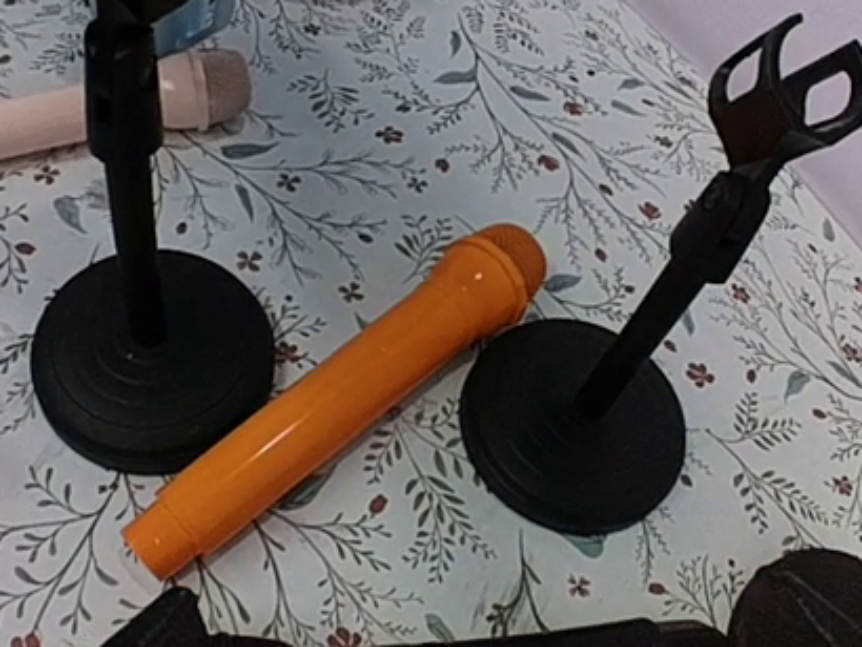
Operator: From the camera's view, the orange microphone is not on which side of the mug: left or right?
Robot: left
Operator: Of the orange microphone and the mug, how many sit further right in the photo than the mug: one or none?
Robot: one
